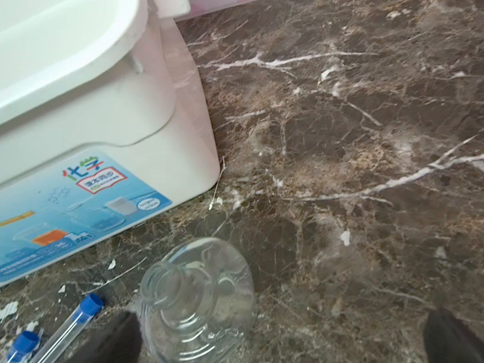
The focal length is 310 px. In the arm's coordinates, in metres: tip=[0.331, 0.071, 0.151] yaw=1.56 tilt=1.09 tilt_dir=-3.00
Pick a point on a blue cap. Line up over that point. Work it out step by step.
Blue cap: at (24, 346)
Where the gripper would land: (335, 353)
Gap right in the image ~ -0.259 m
Gap up in the image ~ 0.010 m
Image right, in the arm's axes = (cos(yaw), sin(yaw)) = (cos(1.56), sin(1.56)) = (0.011, 1.000)
Image up, in the arm's axes = (-sin(yaw), cos(yaw)) = (-1.000, 0.011)
Move = gap right * image right + gap up * image up = -0.259 * (0.011, 1.000) + 0.010 * (-1.000, 0.011) = (-0.013, -0.259) m
Target = tip + move = (0.331, 0.071) + (-0.013, -0.259) = (0.318, -0.188) m
Distance to move = sqrt((-0.013)**2 + (-0.259)**2) = 0.259 m
Lined up before moving (within 0.02 m)? 0.259 >= 0.02, so no
